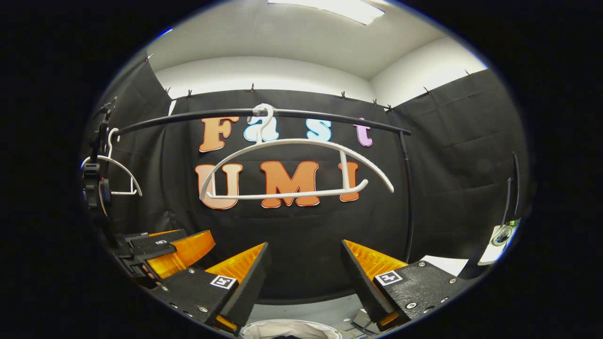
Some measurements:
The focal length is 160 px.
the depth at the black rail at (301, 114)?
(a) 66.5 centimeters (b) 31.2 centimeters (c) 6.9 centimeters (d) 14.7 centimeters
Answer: b
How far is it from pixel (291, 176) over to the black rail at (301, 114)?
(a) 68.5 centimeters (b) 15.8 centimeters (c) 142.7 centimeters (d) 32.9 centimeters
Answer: a
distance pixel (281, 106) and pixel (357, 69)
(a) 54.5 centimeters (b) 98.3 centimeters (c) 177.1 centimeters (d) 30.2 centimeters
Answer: c
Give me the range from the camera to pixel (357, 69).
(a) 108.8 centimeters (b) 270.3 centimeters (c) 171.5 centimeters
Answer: c
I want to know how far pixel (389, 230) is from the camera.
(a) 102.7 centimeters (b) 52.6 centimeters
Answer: a
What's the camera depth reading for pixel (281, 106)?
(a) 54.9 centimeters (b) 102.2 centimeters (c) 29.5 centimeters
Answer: b
